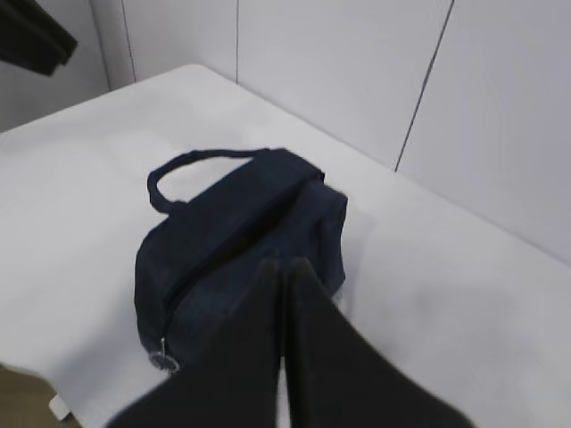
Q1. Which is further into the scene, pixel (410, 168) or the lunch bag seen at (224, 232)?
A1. Comparing pixel (410, 168) with the lunch bag seen at (224, 232), the object at greater depth is pixel (410, 168).

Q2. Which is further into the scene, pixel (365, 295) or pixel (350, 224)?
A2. Comparing pixel (365, 295) with pixel (350, 224), the object at greater depth is pixel (350, 224).

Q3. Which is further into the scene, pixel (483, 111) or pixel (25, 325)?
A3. Comparing pixel (483, 111) with pixel (25, 325), the object at greater depth is pixel (483, 111).

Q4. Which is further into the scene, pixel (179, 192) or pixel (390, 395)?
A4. Comparing pixel (179, 192) with pixel (390, 395), the object at greater depth is pixel (179, 192).

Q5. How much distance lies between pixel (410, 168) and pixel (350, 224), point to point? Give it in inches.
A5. The 3D distance between pixel (410, 168) and pixel (350, 224) comes to 7 inches.

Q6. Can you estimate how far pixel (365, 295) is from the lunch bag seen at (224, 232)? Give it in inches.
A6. distance from the lunch bag seen at (224, 232) to pixel (365, 295) is roughly 10 inches

